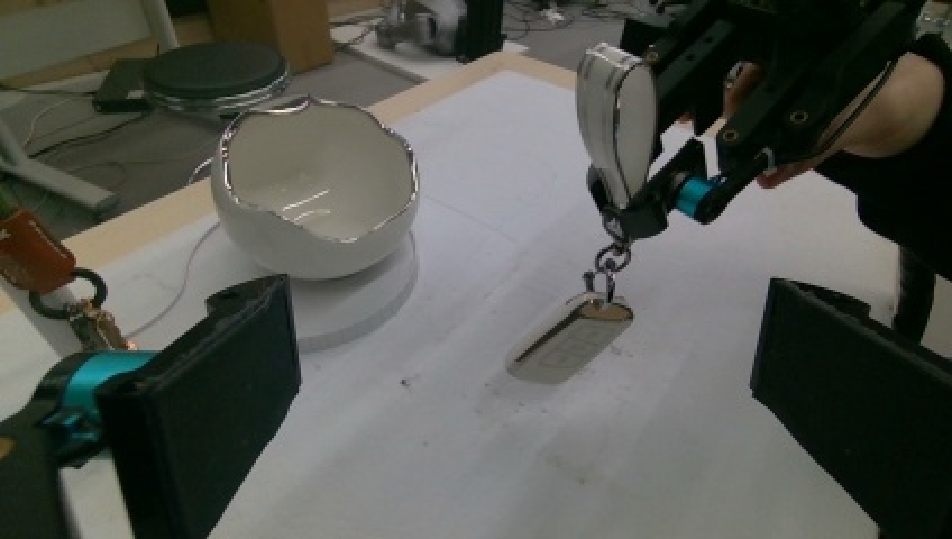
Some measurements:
### Which is closest to the camera between the grey key fob at x=589, y=320 and the white bowl at x=315, y=183?
The grey key fob.

### How wide does the white bowl at x=315, y=183 measure?
Approx. 0.129 m.

### Taking depth into account, what's the distance between the grey key fob at x=589, y=320 and the white bowl at x=315, y=183?
Approx. 0.243 m.

